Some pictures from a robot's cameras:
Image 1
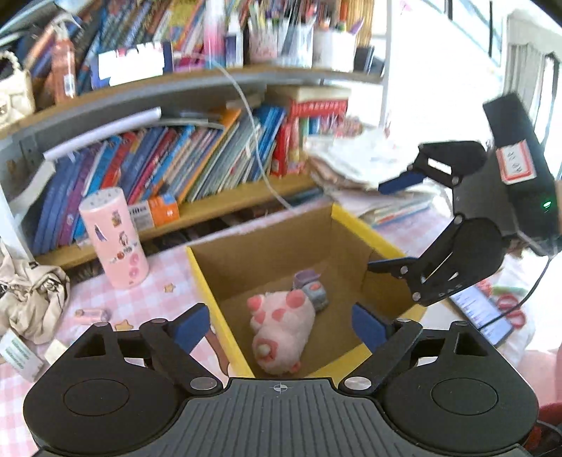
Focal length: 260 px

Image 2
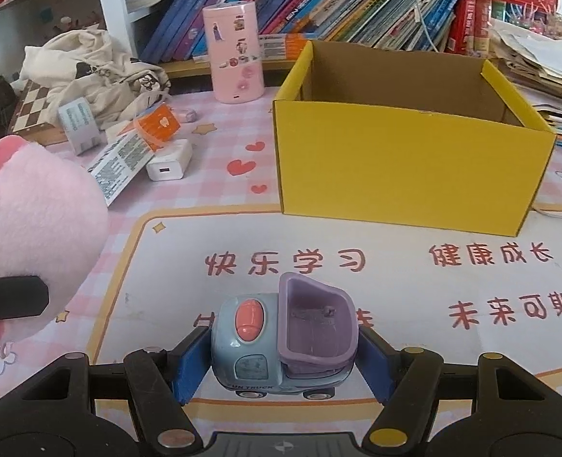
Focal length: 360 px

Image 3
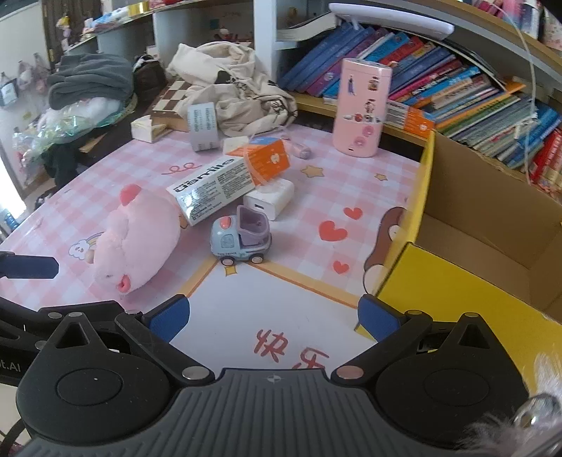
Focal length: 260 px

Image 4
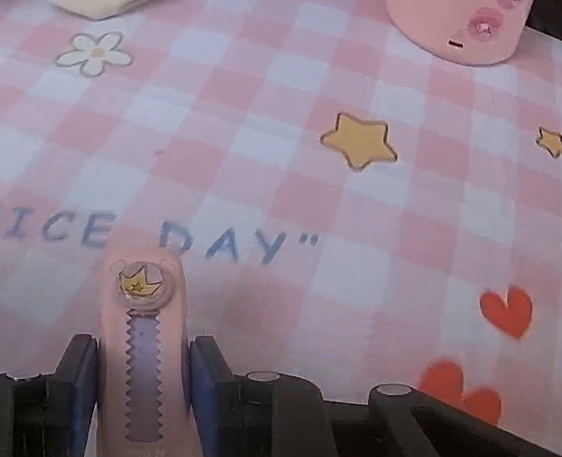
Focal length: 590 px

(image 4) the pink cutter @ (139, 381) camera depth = 5.3 in.
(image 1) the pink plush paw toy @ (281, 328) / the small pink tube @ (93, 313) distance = 12.5 in.
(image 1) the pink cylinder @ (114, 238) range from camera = 13.9 in.
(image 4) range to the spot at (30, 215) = 8.9 in.
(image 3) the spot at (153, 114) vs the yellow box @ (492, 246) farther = The spot at (153, 114).
